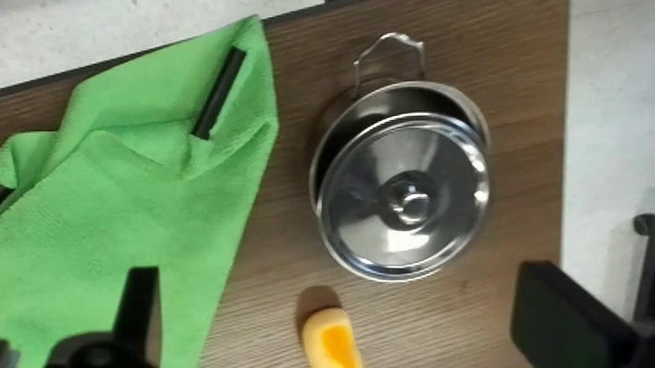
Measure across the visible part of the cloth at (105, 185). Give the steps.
True span ≈ 13.3 cm
Edge pixels: (0, 149), (242, 232)
Span in the image = √((242 − 0)² + (232 − 149)²) = 256 px
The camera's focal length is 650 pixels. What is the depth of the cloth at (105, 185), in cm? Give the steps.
Depth = focal length × true span ÷ span in the image = 650 × 13.3 ÷ 256 = 33.8 cm
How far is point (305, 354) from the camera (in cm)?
42.7
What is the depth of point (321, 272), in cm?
40.1
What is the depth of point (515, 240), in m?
0.404
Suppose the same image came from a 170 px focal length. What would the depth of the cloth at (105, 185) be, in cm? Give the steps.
Depth = focal length × true span ÷ span in the image = 170 × 13.3 ÷ 256 = 8.8 cm
